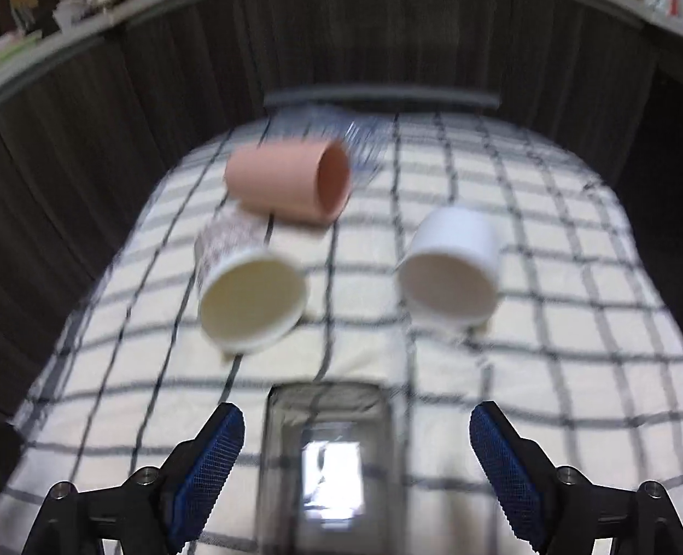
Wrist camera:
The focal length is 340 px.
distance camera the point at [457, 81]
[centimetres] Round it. about 67 centimetres
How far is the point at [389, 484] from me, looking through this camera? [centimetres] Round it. about 16 centimetres
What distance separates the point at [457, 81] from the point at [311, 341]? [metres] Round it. about 0.74 metres
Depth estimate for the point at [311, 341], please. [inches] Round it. about 9 inches
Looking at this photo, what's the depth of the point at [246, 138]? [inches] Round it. about 18 inches
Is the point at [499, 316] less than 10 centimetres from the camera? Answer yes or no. no
